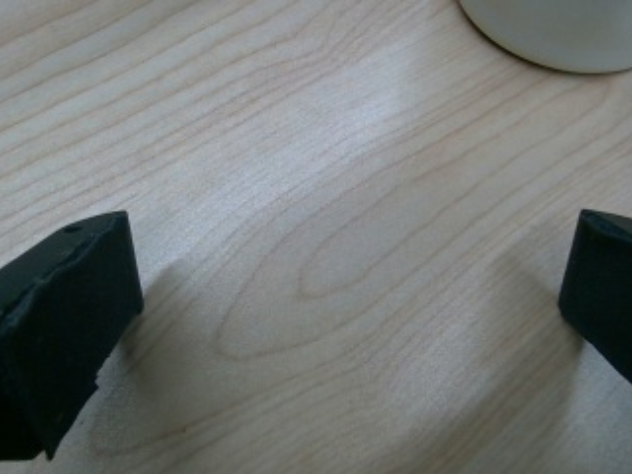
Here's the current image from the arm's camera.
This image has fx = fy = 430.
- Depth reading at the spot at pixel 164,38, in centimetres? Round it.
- Depth: 13 centimeters.
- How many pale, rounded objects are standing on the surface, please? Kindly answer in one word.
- One
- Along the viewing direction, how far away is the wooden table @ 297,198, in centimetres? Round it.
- I'd say 11 centimeters.
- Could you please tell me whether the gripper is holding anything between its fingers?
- No, it's empty.
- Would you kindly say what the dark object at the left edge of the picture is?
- A gripper finger
